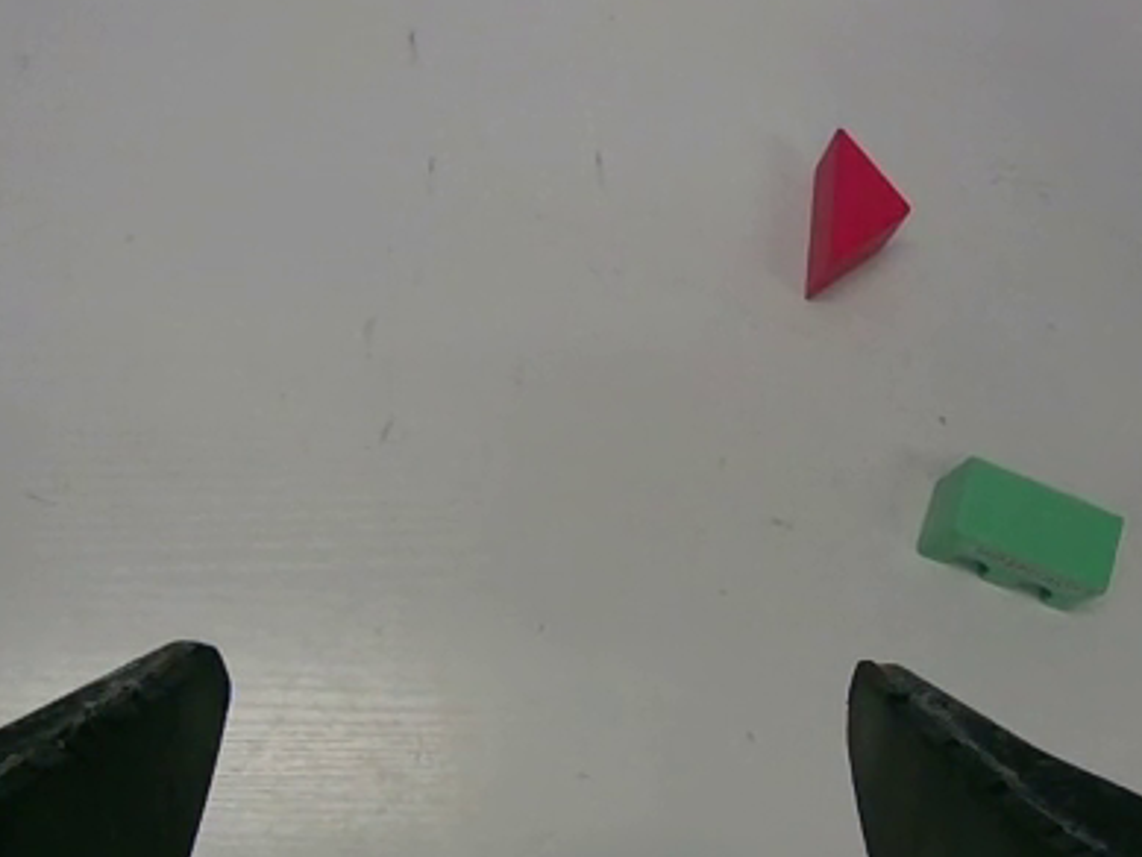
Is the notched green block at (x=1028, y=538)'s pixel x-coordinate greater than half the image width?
yes
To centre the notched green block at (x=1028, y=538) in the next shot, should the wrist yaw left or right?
right
